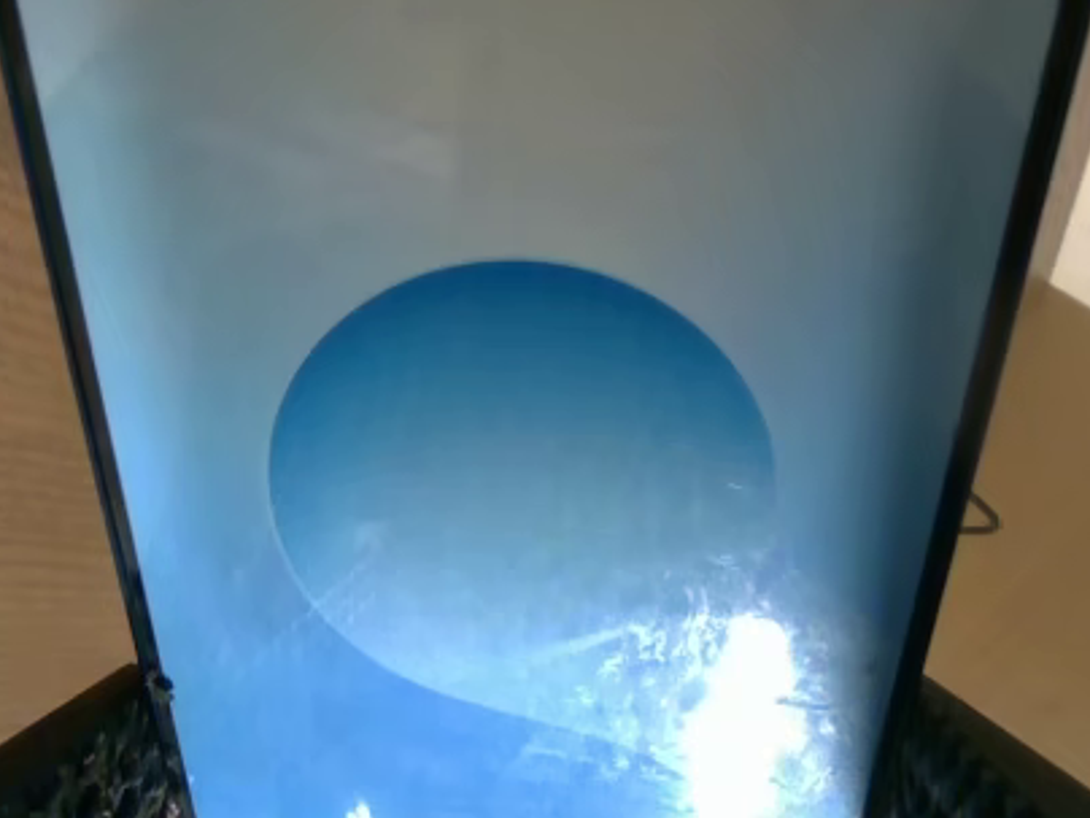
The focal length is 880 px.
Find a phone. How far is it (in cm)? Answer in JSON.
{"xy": [540, 206], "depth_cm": 6.6}
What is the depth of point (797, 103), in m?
0.062
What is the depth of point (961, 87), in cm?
6.1
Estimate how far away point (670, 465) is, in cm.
7.4
